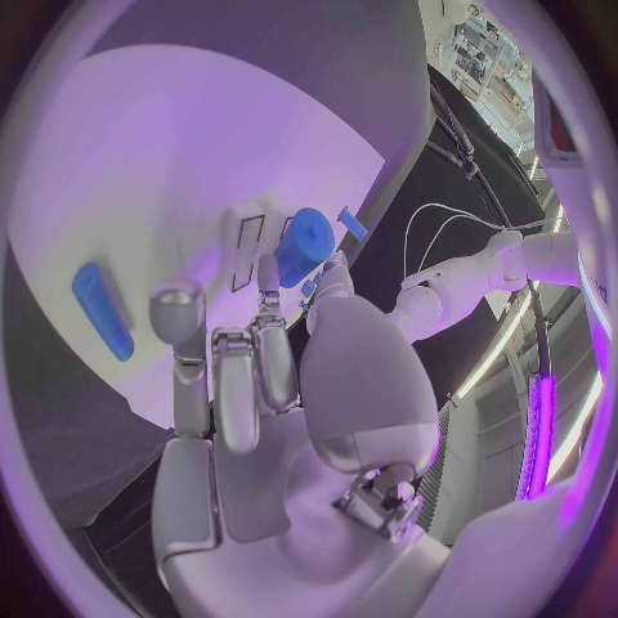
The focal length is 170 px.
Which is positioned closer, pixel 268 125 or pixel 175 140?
pixel 175 140

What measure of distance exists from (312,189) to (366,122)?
0.283 ft

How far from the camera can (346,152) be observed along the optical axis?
0.145 metres

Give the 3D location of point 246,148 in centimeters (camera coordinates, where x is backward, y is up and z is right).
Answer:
(-7.5, 6.8, -3.0)

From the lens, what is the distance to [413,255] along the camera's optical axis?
2.106ft

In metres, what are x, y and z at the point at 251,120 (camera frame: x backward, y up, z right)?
(-0.065, 0.075, -0.025)

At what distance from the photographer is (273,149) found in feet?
0.288

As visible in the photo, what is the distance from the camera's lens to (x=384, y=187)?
0.346 meters

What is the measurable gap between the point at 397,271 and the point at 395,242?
0.105 metres

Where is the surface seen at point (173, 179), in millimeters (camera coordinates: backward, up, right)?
(-56, 45, -57)

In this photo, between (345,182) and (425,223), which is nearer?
(345,182)

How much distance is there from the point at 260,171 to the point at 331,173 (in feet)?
0.292

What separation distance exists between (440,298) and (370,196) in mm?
217

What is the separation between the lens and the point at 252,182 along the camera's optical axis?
93 mm

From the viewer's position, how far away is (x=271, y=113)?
6.9 cm

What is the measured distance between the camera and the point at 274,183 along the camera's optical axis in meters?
0.108

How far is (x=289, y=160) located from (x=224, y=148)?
5.0cm

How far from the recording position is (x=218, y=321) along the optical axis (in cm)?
16.0

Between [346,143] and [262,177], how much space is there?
0.323 feet

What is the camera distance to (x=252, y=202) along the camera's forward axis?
0.340ft

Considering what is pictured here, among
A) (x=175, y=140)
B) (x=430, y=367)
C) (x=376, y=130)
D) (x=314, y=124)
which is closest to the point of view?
(x=175, y=140)

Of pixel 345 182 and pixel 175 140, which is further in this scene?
pixel 345 182

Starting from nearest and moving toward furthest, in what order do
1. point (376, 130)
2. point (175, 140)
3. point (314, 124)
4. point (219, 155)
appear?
1. point (175, 140)
2. point (219, 155)
3. point (314, 124)
4. point (376, 130)
